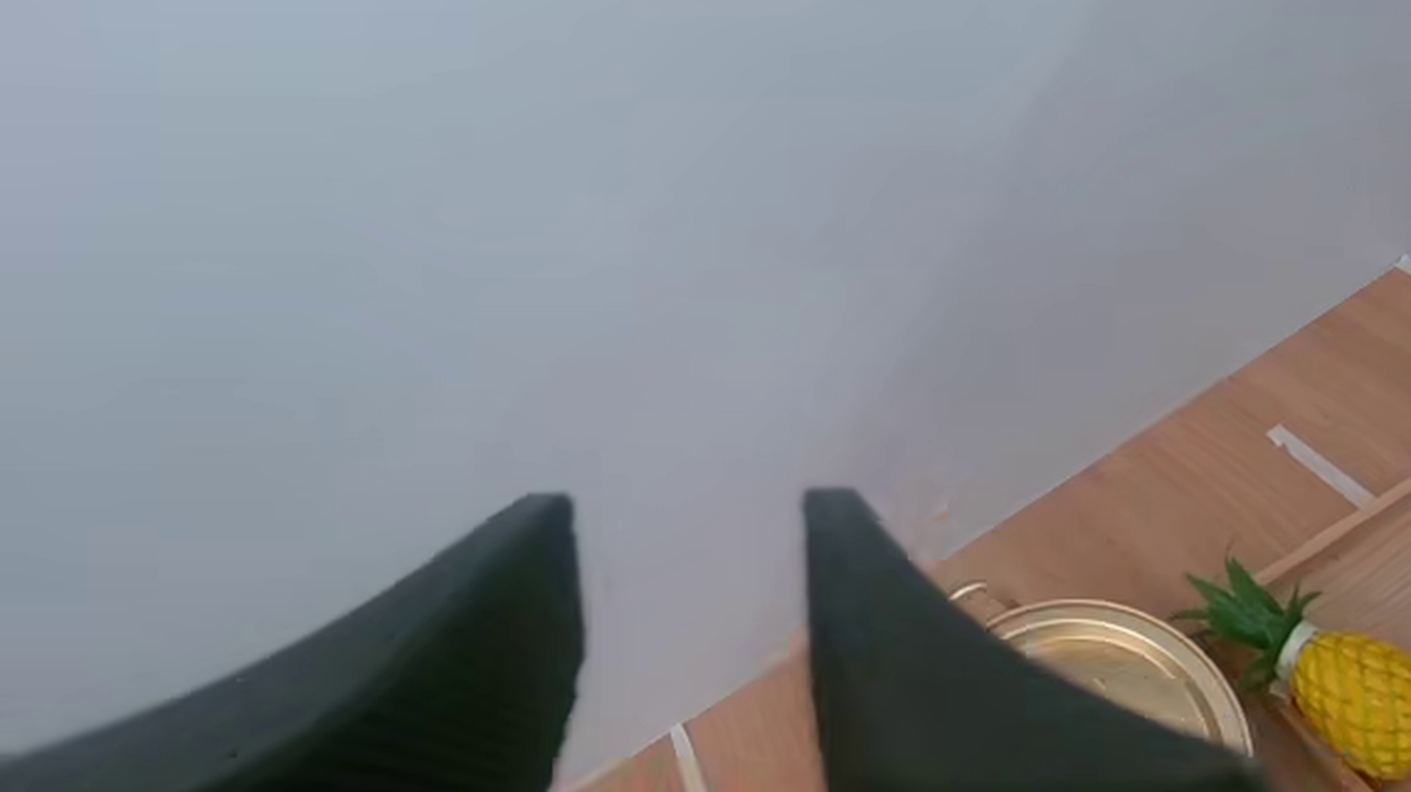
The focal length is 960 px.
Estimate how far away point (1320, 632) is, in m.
0.472
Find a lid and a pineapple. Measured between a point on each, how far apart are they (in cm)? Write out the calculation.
Lid: at (1121, 655), depth ≈ 49.5 cm
Pineapple: at (1377, 706), depth ≈ 42.8 cm
Gap in the image plane ≈ 9.4 cm
Depth gap = 49.5 - 42.8 = 6.7 cm
Distance = sqrt(gap in the image plane^2 + depth gap^2) = sqrt(9.4^2 + 6.7^2) = 11.5 cm
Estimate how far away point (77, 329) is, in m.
0.403
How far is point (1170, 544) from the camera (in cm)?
60.3
